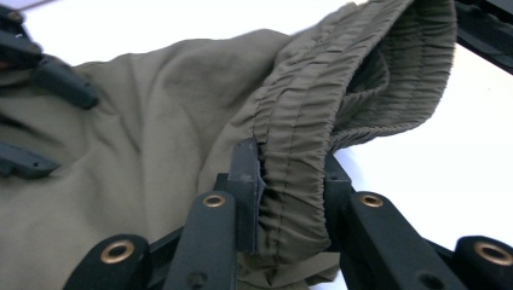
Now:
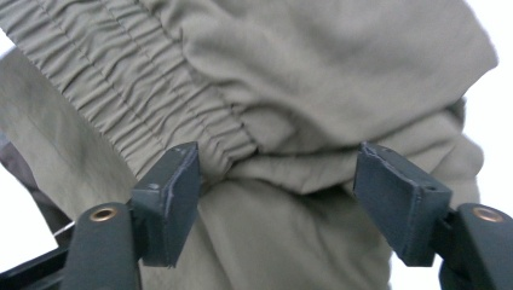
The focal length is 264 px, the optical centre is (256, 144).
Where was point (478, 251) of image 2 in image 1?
on the gripper
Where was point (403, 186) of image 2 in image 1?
on the gripper
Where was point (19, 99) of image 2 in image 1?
out of view
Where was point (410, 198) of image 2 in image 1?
on the gripper
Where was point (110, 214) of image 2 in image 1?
on the gripper
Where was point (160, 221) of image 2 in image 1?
on the gripper
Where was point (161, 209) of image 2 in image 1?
on the gripper
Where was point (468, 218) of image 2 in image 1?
on the gripper
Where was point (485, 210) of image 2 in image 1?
on the gripper
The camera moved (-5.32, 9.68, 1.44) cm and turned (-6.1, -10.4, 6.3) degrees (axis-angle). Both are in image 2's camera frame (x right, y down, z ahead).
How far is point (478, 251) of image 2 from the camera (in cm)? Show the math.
Match in image 1: it moves with the camera, so can't triangulate
Depth ≈ 5.5 cm
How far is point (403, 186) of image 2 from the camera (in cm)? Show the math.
Match in image 1: it moves with the camera, so can't triangulate
Depth ≈ 7.5 cm
